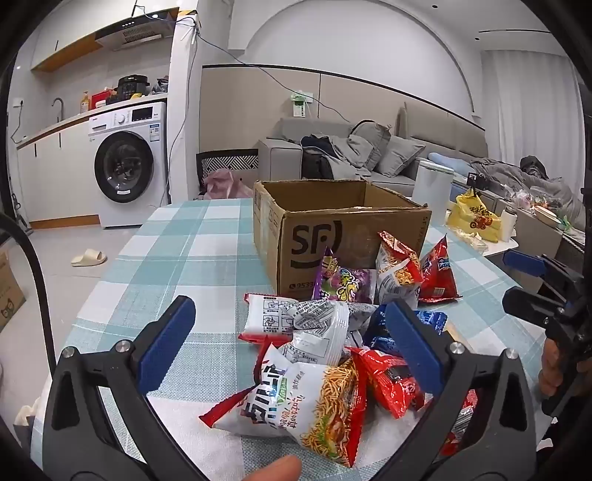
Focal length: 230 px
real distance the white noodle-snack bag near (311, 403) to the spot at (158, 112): 2032 mm
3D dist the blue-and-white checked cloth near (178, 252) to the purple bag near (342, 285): 326 mm
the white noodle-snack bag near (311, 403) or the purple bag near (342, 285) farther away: the purple bag
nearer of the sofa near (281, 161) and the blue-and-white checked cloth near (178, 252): the blue-and-white checked cloth
